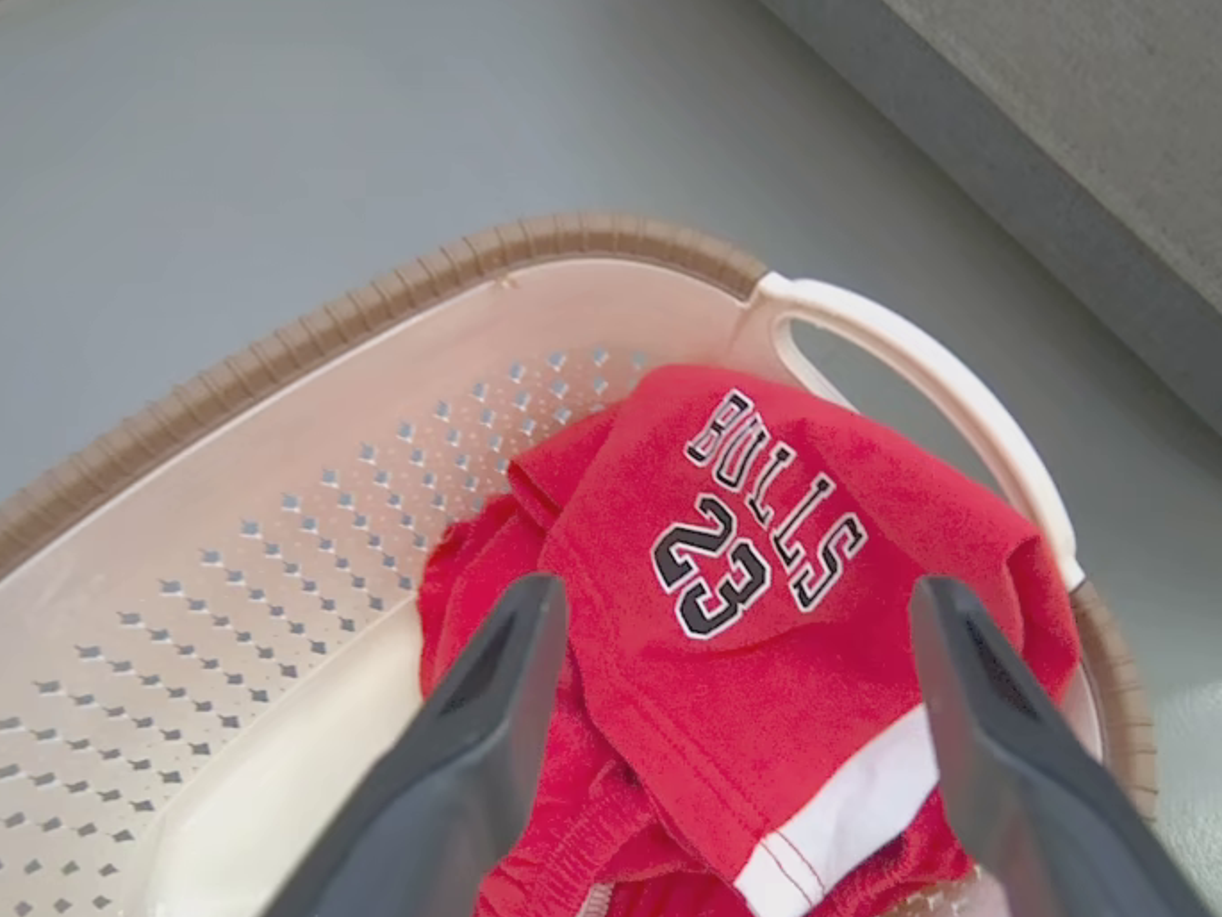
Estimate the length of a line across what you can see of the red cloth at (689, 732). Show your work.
Real size ≈ 18.8 cm
Edges: (421, 587), (954, 877)
Size in the image = √((954 − 421)² + (877 − 587)²) = 607 px
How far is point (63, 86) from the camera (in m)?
0.36
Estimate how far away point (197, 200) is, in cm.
35.5
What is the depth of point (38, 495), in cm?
17.6
